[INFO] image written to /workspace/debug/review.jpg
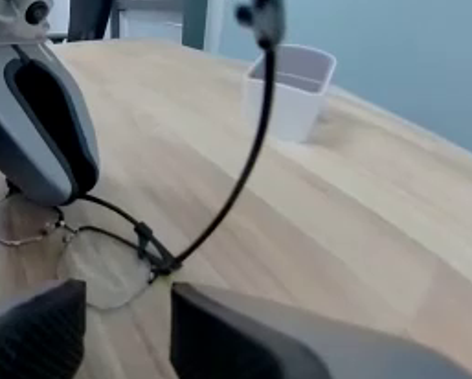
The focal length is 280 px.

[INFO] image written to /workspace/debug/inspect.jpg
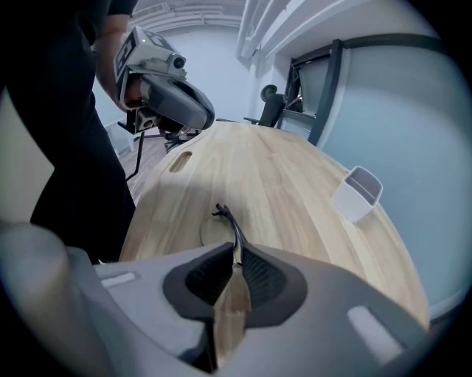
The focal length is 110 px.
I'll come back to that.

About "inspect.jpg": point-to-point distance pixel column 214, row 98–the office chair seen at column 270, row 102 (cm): 214.1
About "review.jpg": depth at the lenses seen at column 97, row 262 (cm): 15.2
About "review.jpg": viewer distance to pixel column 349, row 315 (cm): 16.8
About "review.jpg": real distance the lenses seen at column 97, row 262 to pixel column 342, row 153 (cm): 28.8
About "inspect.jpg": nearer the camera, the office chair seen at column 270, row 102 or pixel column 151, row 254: pixel column 151, row 254
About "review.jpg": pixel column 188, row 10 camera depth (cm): 115.5
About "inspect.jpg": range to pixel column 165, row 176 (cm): 22.5
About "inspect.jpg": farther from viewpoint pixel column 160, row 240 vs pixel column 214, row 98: pixel column 214, row 98
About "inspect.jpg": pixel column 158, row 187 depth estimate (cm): 19.8
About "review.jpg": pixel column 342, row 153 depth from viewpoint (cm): 33.8
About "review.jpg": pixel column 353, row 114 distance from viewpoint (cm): 46.7
